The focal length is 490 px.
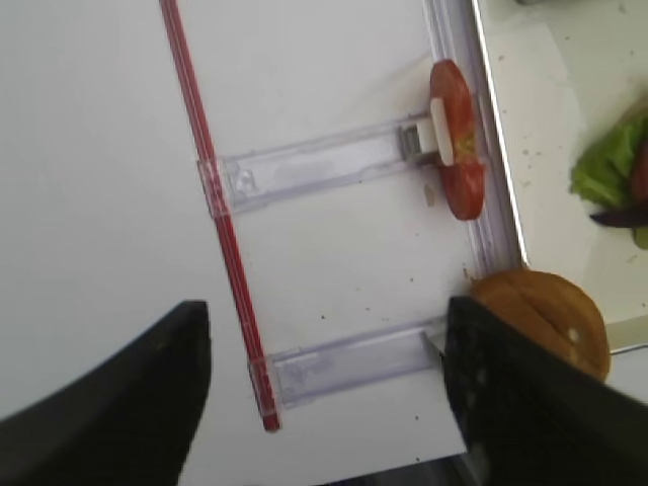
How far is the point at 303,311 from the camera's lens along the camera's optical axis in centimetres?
33.7

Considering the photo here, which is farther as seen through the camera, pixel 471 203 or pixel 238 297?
pixel 238 297

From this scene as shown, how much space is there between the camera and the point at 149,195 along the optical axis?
0.328m

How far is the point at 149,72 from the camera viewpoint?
0.321m

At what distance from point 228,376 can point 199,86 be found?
0.194m

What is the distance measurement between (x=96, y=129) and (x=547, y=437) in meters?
0.322

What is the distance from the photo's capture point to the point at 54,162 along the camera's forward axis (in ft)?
1.065

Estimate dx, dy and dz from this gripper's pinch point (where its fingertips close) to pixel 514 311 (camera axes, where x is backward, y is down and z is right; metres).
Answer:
(-0.175, 0.027, 0.112)

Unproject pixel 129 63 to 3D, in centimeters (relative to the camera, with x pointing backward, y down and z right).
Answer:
(-32.1, -10.0, -12.6)

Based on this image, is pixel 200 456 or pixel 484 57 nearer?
pixel 484 57

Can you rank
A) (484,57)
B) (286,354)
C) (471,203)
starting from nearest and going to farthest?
(471,203) → (484,57) → (286,354)

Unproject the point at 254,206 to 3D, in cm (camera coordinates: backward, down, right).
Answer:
(-33.0, -0.9, -4.7)

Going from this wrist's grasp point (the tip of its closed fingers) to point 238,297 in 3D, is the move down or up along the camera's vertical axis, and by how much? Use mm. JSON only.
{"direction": "down", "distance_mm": 25}

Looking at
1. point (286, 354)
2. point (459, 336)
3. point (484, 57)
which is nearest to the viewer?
point (459, 336)

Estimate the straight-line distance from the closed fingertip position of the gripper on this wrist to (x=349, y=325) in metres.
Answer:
0.223

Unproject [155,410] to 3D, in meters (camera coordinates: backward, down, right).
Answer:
(-0.087, 0.033, -0.029)

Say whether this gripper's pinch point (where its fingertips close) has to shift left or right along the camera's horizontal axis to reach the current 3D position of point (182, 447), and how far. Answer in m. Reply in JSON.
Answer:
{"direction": "left", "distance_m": 0.030}

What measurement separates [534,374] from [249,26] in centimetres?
29.4

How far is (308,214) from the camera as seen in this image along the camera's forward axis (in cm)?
33.2

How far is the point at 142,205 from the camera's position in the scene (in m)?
0.328

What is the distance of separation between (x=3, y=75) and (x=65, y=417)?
1.063ft

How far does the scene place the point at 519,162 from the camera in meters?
0.331

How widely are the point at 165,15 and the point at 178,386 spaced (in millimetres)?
284

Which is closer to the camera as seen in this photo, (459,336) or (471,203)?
(459,336)

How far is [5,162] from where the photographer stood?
1.063ft

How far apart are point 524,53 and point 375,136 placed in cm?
11.0

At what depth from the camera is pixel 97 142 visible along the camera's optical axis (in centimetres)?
32.4
